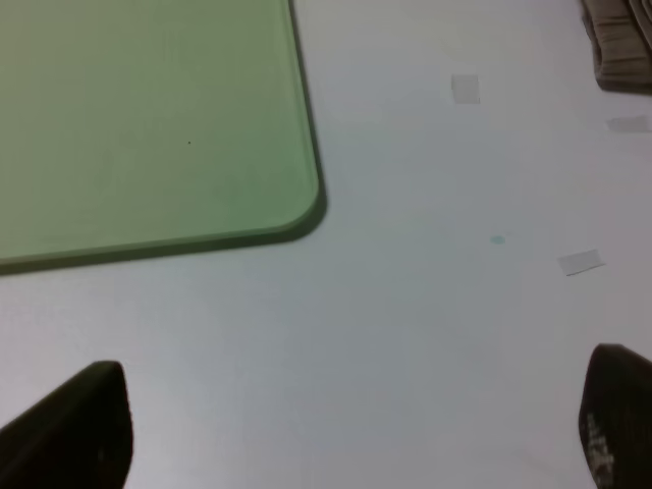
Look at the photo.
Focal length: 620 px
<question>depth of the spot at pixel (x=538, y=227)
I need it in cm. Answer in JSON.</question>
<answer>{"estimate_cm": 39.2}</answer>
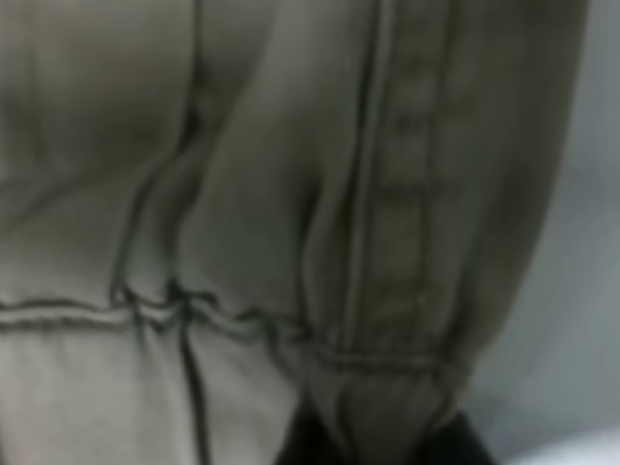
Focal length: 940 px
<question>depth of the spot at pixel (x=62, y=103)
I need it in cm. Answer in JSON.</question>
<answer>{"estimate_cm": 10.6}</answer>
